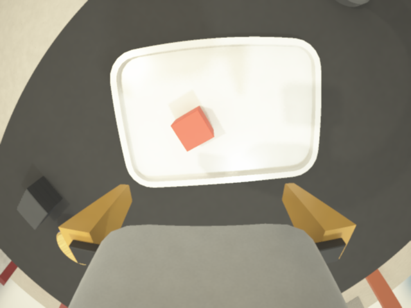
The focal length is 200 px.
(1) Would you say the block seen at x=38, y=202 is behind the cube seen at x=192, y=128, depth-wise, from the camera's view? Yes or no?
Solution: Yes.
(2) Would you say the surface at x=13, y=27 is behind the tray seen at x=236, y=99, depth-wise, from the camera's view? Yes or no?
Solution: Yes.
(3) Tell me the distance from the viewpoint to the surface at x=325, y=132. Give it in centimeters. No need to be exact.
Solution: 23
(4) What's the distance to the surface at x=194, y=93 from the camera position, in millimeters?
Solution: 219
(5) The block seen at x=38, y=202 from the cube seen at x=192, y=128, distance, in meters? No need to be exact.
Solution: 0.26
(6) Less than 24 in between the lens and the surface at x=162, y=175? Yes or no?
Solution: Yes.
